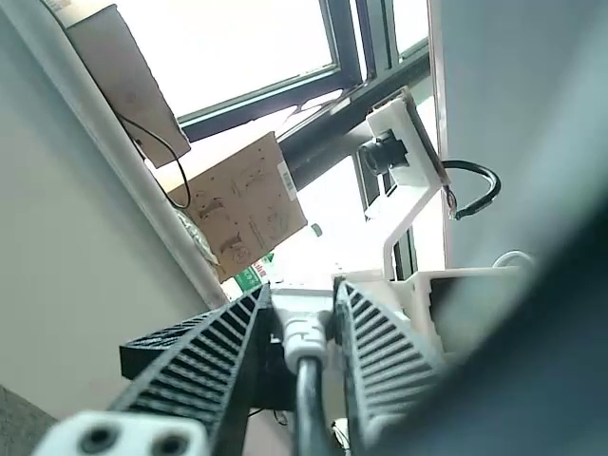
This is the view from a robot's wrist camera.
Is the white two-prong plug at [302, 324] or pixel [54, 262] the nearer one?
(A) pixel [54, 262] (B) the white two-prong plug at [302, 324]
B
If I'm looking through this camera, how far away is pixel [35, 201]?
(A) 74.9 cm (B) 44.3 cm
B
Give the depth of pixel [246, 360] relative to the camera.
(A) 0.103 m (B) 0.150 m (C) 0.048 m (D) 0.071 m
A
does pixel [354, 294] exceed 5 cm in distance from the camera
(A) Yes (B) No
A
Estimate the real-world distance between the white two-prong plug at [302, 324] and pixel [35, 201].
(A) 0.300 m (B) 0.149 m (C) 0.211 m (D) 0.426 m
D
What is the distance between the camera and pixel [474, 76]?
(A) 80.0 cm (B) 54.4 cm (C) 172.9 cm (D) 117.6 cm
A
